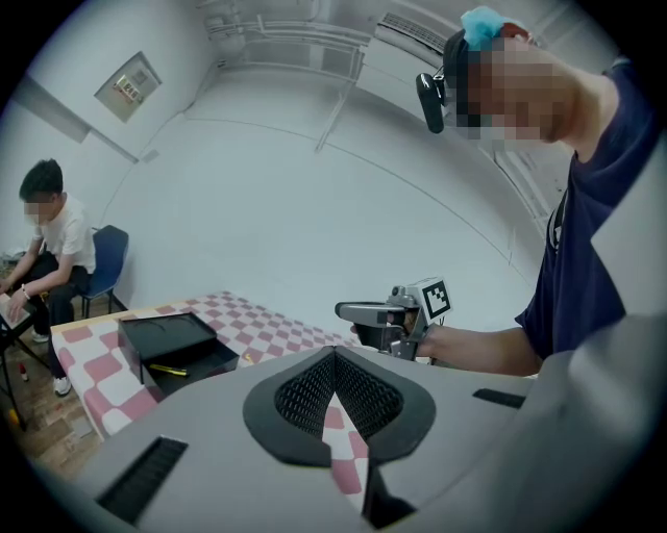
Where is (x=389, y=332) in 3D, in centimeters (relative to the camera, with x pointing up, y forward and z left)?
(-11.5, 25.6, -9.8)

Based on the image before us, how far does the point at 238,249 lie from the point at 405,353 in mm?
1142

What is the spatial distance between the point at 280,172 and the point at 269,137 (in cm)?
39.2

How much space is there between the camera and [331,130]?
1119mm

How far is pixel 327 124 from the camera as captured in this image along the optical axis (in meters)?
1.09

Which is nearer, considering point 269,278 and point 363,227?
point 269,278

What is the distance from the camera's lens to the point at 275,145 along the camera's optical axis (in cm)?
105.3

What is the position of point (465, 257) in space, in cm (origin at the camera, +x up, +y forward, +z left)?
(9.1, 125.4, -126.9)

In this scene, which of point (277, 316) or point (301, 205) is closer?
point (277, 316)

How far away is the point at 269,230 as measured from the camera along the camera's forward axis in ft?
3.40

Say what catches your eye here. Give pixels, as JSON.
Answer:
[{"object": "box", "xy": [172, 345]}]

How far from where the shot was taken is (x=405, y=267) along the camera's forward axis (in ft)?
3.80

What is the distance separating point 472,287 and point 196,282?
2.44 metres

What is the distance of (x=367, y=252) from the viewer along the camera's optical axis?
1.12m

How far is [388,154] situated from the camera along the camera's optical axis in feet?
3.85

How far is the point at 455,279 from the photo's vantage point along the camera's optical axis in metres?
1.23

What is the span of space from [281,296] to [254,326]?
351 millimetres
